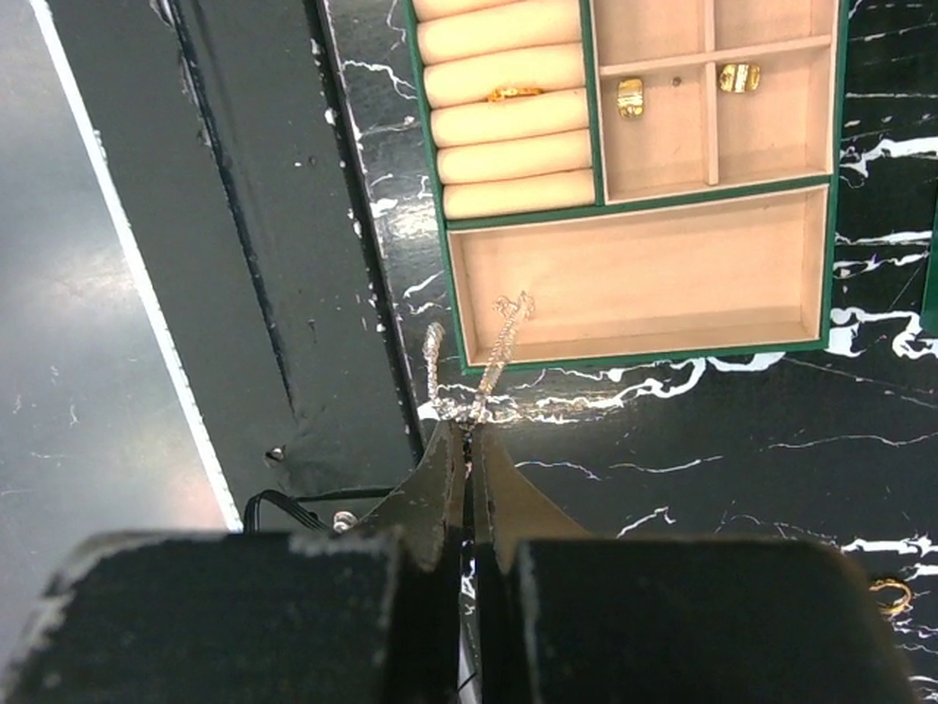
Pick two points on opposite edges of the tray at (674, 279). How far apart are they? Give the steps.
Real size ≈ 15.4 cm
Opposite edges: (434, 184), (836, 184)
Apparent size = 836 - 434 = 402 px
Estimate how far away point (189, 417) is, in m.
0.32
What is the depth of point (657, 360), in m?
0.27
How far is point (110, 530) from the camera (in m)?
0.37
